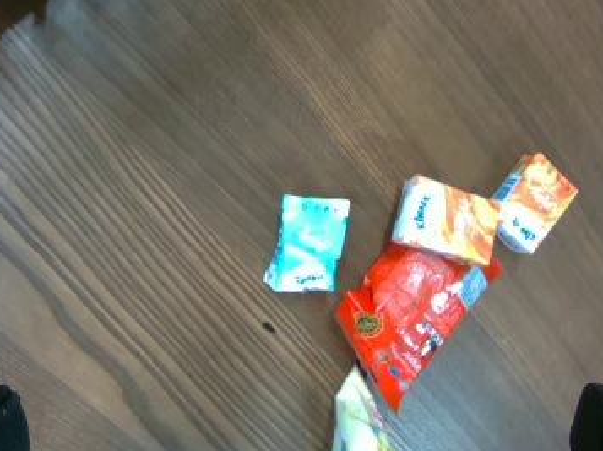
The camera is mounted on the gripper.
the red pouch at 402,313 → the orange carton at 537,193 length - 0.16 meters
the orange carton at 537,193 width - 0.07 meters
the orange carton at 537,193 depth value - 0.47 meters
